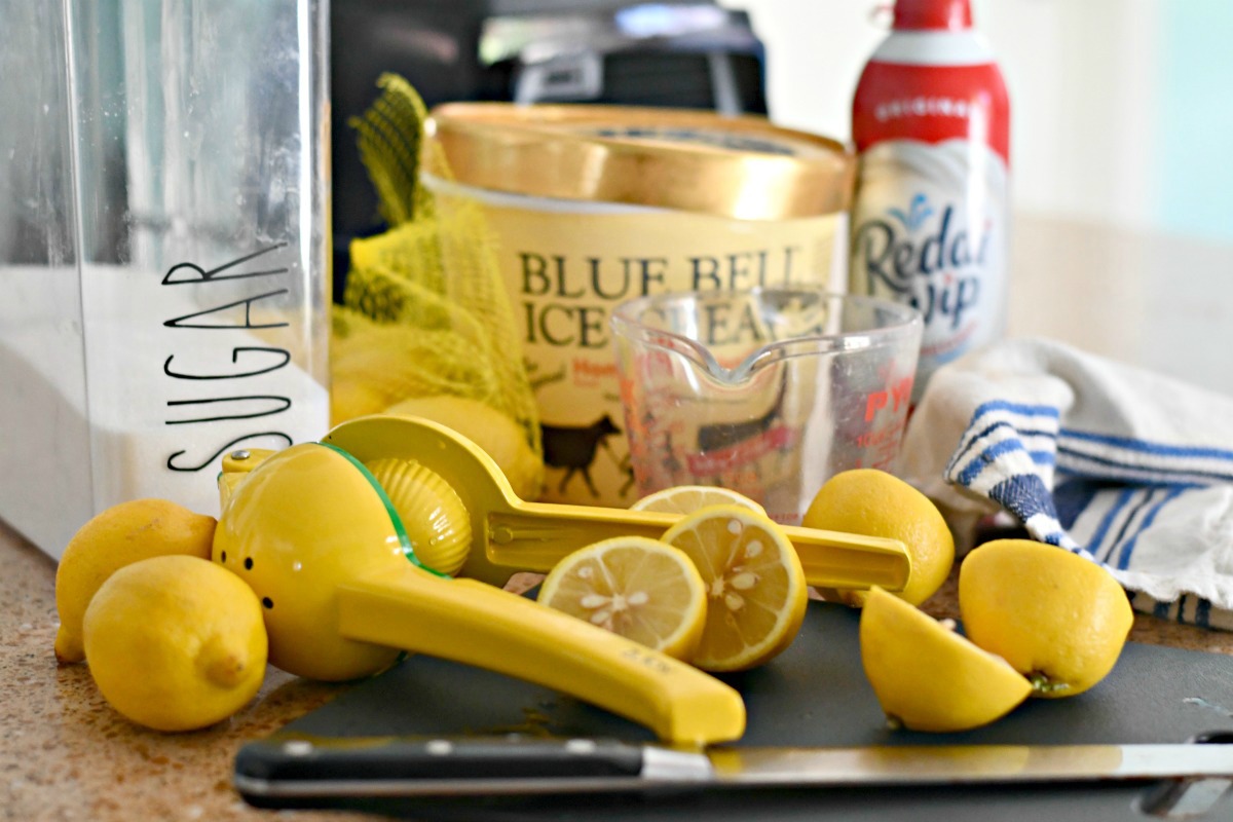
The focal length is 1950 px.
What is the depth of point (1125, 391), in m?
0.817
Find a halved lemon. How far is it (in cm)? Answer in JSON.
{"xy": [932, 669], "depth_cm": 58.3}
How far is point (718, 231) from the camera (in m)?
0.802
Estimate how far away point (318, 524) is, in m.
0.601
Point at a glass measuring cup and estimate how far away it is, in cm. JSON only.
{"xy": [762, 388], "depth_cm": 74.6}
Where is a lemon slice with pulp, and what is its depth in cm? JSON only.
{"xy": [633, 593], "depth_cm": 61.4}
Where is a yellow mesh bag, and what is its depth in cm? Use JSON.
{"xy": [431, 303], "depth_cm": 85.1}
